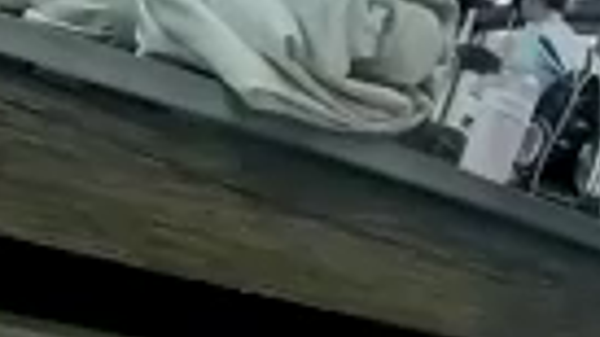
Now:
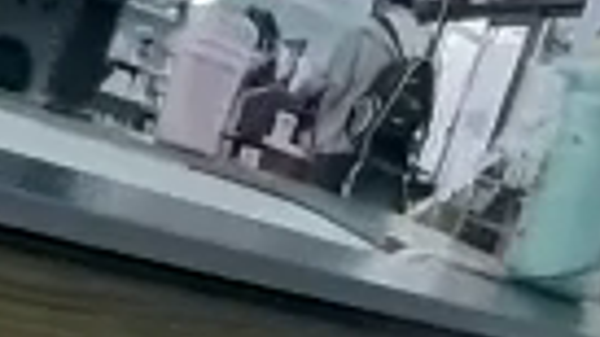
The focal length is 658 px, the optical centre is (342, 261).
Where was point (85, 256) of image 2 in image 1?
out of view
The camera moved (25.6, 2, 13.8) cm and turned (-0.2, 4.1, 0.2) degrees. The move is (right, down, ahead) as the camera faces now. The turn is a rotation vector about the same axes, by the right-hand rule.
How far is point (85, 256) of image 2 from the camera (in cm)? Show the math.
Same point in image 1: out of view, so can't triangulate
Estimated depth ~ 20.3 cm
